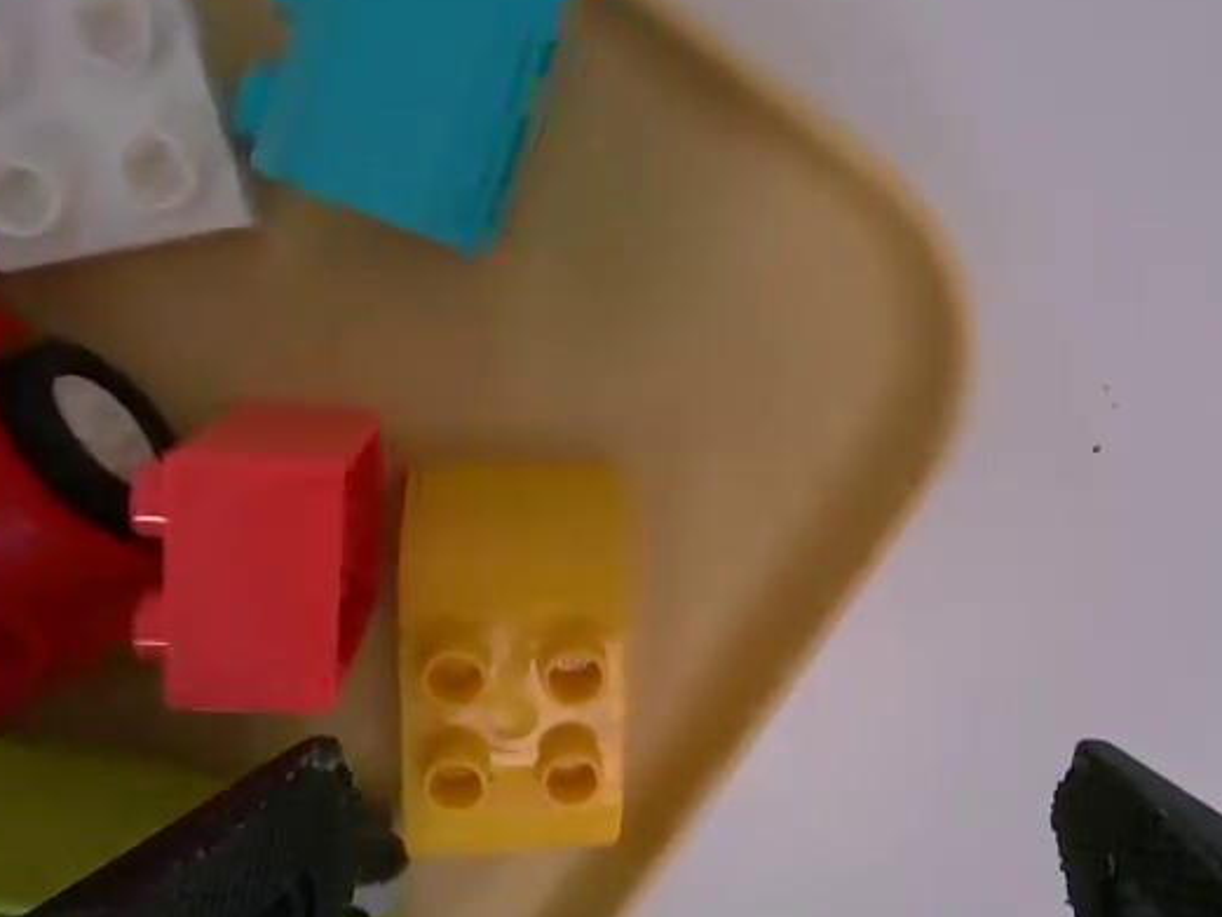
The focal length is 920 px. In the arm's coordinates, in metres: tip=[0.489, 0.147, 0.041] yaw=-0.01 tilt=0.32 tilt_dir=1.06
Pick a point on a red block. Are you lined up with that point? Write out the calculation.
Red block: at (266, 510)
Spot straight below the gripper: (647, 609)
Error right in the image ≈ -0.047 m
Error up in the image ≈ 0.027 m
Image right, in the arm's axes = (cos(yaw), sin(yaw)) = (cos(-0.01), sin(-0.01)) = (1.000, -0.010)
Image up, in the arm's axes = (-sin(yaw), cos(yaw)) = (0.010, 1.000)
Move = error right · image right + error up · image up = -0.047 · (1.000, -0.010) + 0.027 · (0.010, 1.000) = (-0.047, 0.027) m
Target = tip + move = (0.489, 0.147) + (-0.047, 0.027) = (0.442, 0.174) m
Distance to move = √((-0.047)² + 0.027²) = 0.054 m
Lined up (within 0.02 m)? 0.054 ≥ 0.02, so no
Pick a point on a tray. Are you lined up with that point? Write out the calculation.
Tray: at (718, 310)
Spot straight below the gripper: (647, 609)
Error right in the image ≈ 0.012 m
Error up in the image ≈ 0.049 m
Image right, in the arm's axes = (cos(yaw), sin(yaw)) = (cos(-0.01), sin(-0.01)) = (1.000, -0.010)
Image up, in the arm's axes = (-sin(yaw), cos(yaw)) = (0.010, 1.000)
Move = error right · image right + error up · image up = 0.012 · (1.000, -0.010) + 0.049 · (0.010, 1.000) = (0.012, 0.049) m
Target = tip + move = (0.489, 0.147) + (0.012, 0.049) = (0.501, 0.196) m
Distance to move = √(0.012² + 0.049²) = 0.050 m
Lined up (within 0.02 m)? 0.050 ≥ 0.02, so no
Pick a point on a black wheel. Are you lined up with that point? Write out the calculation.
Black wheel: at (83, 428)
Spot straight below the gripper: (647, 609)
Error right in the image ≈ -0.070 m
Error up in the image ≈ 0.036 m
Image right, in the arm's axes = (cos(yaw), sin(yaw)) = (cos(-0.01), sin(-0.01)) = (1.000, -0.010)
Image up, in the arm's axes = (-sin(yaw), cos(yaw)) = (0.010, 1.000)
Move = error right · image right + error up · image up = -0.070 · (1.000, -0.010) + 0.036 · (0.010, 1.000) = (-0.070, 0.037) m
Target = tip + move = (0.489, 0.147) + (-0.070, 0.037) = (0.419, 0.184) m
Distance to move = √((-0.070)² + 0.037²) = 0.079 m
Lined up (within 0.02 m)? 0.079 ≥ 0.02, so no
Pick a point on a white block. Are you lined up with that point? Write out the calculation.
White block: at (73, 102)
Spot straight below the gripper: (647, 609)
Error right in the image ≈ -0.071 m
Error up in the image ≈ 0.075 m
Image right, in the arm's axes = (cos(yaw), sin(yaw)) = (cos(-0.01), sin(-0.01)) = (1.000, -0.010)
Image up, in the arm's axes = (-sin(yaw), cos(yaw)) = (0.010, 1.000)
Move = error right · image right + error up · image up = -0.071 · (1.000, -0.010) + 0.075 · (0.010, 1.000) = (-0.070, 0.076) m
Target = tip + move = (0.489, 0.147) + (-0.070, 0.076) = (0.419, 0.223) m
Distance to move = √((-0.070)² + 0.076²) = 0.103 m
Lined up (within 0.02 m)? 0.103 ≥ 0.02, so no
